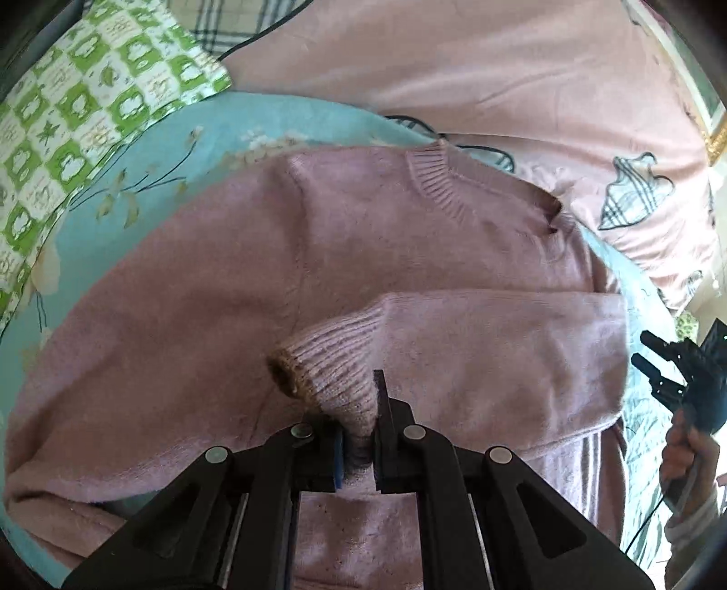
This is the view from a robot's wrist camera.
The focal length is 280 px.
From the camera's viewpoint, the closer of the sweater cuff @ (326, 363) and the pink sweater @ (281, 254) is the sweater cuff.
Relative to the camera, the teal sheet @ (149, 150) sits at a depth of 17 centimeters.
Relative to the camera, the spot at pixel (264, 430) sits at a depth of 13 centimeters.
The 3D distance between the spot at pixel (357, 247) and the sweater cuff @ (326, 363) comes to 11 centimeters.
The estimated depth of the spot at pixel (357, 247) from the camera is 19 centimeters.
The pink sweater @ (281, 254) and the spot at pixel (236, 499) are 14 centimeters apart.
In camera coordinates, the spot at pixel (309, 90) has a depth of 25 centimeters.
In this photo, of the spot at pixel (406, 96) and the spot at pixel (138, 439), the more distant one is the spot at pixel (406, 96).
